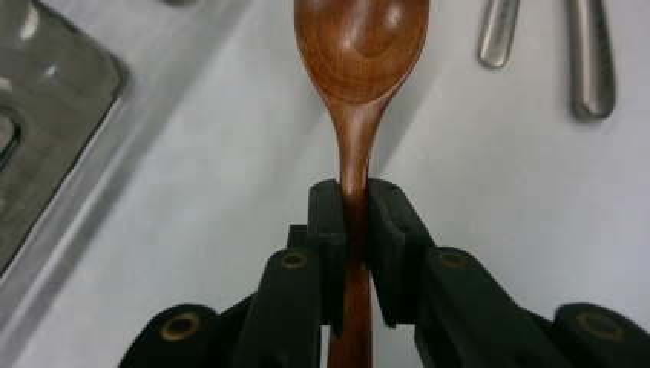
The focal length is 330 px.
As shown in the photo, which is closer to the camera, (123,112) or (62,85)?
(62,85)

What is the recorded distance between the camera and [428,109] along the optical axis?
14.0 centimetres

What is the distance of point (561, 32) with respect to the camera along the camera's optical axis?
0.464 feet

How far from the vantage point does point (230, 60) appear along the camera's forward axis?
0.464 feet

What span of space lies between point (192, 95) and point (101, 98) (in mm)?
34

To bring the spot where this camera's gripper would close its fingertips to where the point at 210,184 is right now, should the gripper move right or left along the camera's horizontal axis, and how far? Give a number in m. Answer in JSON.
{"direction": "left", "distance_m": 0.058}

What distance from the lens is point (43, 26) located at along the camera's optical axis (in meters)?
0.097

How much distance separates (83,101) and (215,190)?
58mm

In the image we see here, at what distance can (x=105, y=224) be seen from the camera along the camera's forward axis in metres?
0.137

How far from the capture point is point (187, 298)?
13.6cm

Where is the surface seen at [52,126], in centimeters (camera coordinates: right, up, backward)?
(-9.7, 2.0, -11.7)

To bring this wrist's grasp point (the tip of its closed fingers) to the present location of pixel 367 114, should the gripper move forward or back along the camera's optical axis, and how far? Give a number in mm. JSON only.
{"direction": "back", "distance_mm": 27}

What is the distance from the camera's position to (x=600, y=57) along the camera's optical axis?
137 millimetres

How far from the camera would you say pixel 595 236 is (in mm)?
138

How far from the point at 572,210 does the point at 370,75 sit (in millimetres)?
114

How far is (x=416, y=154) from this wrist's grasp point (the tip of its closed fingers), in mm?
43

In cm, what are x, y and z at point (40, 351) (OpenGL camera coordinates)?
(-11.5, -6.9, -13.4)

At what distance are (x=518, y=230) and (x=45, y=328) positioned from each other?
199 mm

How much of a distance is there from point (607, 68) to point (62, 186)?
0.764 feet

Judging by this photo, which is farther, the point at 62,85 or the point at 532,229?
the point at 532,229

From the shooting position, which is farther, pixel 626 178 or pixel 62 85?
pixel 626 178

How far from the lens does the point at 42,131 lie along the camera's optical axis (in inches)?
4.50

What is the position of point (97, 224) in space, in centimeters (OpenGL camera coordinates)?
(-9.4, -1.7, -13.7)

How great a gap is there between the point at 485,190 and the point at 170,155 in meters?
0.133

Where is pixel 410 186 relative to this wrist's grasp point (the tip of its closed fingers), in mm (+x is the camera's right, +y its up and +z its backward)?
(26, 5, -26)
